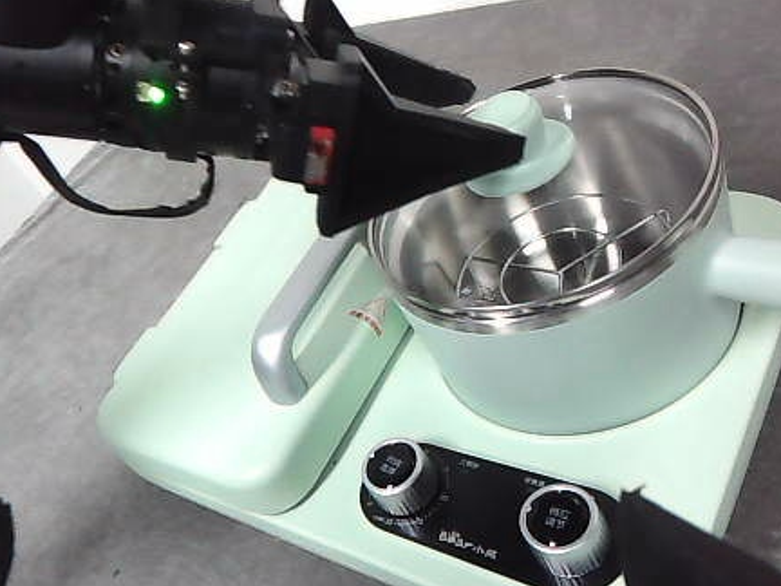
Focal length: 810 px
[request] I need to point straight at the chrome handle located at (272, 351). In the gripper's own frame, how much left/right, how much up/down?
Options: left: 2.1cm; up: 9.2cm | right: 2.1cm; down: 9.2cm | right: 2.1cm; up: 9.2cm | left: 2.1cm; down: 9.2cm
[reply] left: 2.1cm; down: 9.2cm
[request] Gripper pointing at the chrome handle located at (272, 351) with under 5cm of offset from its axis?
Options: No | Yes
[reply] No
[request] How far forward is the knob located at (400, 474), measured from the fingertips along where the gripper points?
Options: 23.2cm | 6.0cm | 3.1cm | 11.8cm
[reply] 23.2cm
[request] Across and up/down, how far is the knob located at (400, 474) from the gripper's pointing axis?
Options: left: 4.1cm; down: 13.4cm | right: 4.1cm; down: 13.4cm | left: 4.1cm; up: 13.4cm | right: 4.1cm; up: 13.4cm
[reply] right: 4.1cm; down: 13.4cm
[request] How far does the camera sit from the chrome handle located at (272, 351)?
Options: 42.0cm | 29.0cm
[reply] 42.0cm
